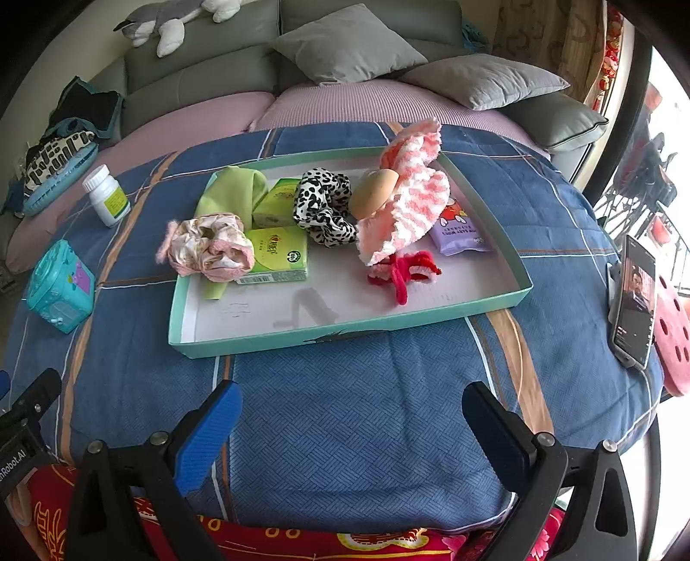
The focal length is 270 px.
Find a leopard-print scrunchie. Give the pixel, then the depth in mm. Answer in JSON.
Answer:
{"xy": [324, 205], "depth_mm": 207}

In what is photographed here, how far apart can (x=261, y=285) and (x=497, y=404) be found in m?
0.197

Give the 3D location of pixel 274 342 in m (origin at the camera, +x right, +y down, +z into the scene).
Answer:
(-0.051, 0.026, 0.175)

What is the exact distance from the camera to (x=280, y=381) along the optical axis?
17.5 centimetres

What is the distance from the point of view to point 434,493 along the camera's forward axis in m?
0.129

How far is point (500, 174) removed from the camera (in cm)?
30.9

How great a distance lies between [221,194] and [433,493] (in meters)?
0.305

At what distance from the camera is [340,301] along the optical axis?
0.692 ft

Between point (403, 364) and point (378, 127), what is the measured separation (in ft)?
1.404

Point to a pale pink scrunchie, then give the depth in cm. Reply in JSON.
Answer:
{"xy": [206, 248], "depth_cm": 19.2}

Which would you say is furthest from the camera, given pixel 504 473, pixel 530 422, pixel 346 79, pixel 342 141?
pixel 346 79

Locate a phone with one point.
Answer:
(634, 302)

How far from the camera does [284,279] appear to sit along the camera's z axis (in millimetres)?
216

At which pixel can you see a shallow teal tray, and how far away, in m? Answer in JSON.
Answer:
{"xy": [345, 334], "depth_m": 0.183}

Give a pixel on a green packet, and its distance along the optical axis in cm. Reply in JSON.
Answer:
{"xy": [278, 254], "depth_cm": 20.5}

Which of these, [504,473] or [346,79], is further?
[346,79]

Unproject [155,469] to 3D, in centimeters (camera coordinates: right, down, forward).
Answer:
(-5.4, 4.6, 4.8)

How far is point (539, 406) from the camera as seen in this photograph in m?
0.155

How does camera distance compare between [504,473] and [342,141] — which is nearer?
[504,473]

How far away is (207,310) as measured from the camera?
8.16 inches

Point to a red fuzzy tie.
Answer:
(403, 269)

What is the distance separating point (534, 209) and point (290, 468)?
382 mm

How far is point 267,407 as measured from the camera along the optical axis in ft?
0.537
